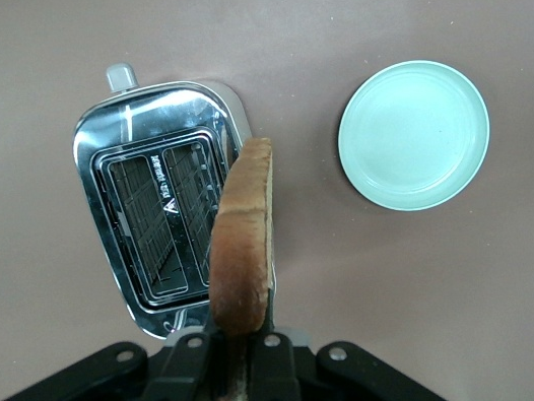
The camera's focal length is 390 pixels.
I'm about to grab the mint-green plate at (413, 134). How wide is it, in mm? 197
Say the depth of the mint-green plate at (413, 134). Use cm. 52.9
